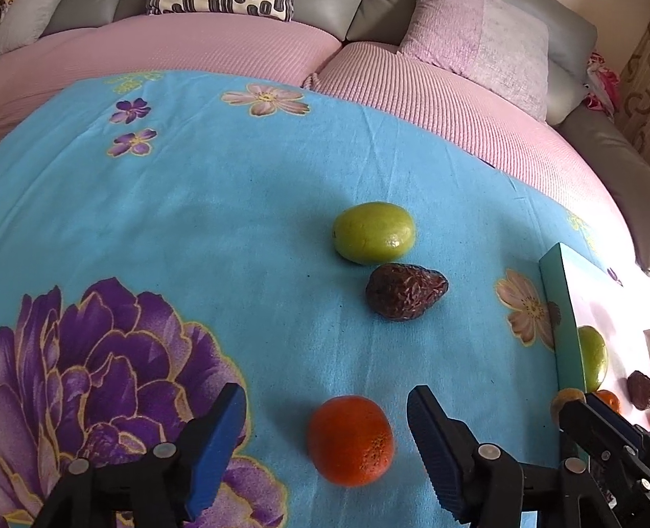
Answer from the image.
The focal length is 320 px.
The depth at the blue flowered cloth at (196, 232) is 17.4 centimeters.
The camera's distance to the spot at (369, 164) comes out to 25.4 centimeters.
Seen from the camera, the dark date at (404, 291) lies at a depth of 15.6 centimeters.
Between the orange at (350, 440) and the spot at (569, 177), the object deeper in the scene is the spot at (569, 177).
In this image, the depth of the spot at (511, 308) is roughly 20.5 centimeters.
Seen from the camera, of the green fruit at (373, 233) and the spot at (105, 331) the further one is the green fruit at (373, 233).
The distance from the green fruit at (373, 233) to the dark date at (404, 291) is 3.9 centimeters.
